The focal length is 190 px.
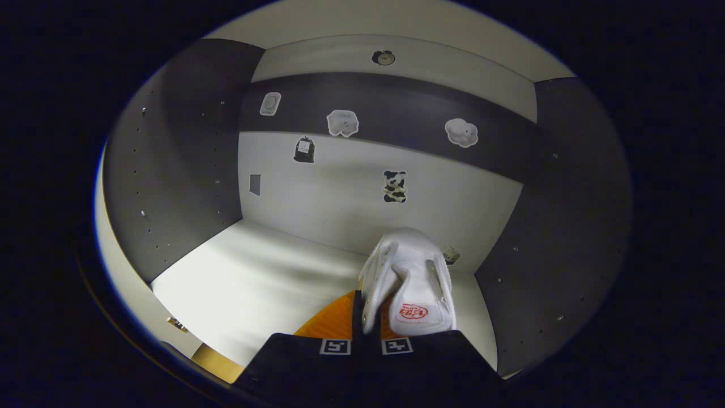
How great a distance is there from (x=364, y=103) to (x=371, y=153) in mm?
85

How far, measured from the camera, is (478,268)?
0.279 metres

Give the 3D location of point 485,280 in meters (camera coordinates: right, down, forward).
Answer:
(0.218, 0.145, 0.241)

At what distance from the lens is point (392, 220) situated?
0.277m

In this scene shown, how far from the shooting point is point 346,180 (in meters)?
0.264

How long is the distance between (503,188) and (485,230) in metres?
0.085

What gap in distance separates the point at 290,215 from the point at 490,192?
34.3 cm

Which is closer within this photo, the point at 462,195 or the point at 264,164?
the point at 462,195

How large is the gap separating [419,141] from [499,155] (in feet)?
0.426

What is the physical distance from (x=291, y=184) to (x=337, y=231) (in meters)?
0.120

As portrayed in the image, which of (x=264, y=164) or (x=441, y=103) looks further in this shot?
(x=264, y=164)

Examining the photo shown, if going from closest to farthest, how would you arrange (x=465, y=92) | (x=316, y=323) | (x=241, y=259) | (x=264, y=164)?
1. (x=316, y=323)
2. (x=465, y=92)
3. (x=241, y=259)
4. (x=264, y=164)

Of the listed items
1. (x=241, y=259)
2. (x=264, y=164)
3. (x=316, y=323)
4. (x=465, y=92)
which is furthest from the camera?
(x=264, y=164)

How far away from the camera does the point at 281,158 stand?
266 millimetres

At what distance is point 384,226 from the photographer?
284 mm

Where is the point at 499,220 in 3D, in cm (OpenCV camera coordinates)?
(23.0, 2.3, 23.8)

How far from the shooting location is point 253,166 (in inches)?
11.07

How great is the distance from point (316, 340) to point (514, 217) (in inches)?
12.42

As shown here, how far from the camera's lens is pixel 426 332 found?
0.077 metres

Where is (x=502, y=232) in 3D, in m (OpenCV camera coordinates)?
(0.242, 0.046, 0.242)

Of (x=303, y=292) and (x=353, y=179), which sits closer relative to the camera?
(x=303, y=292)

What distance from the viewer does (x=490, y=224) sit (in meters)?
0.245

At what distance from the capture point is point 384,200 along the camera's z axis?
26.7 cm
